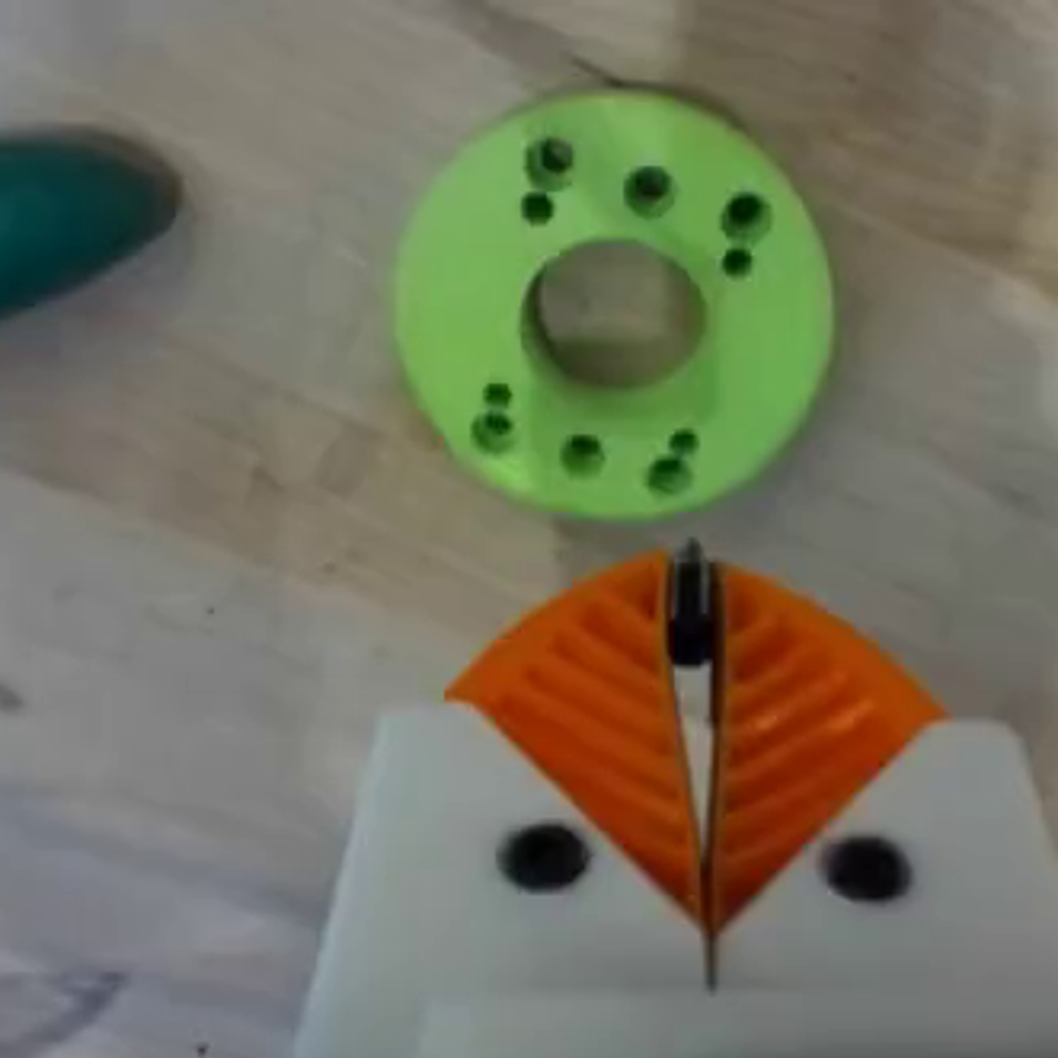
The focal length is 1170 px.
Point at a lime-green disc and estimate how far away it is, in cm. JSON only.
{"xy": [615, 164], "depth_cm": 22.0}
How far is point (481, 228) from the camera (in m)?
0.23
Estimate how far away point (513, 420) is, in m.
0.25
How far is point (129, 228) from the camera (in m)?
0.23
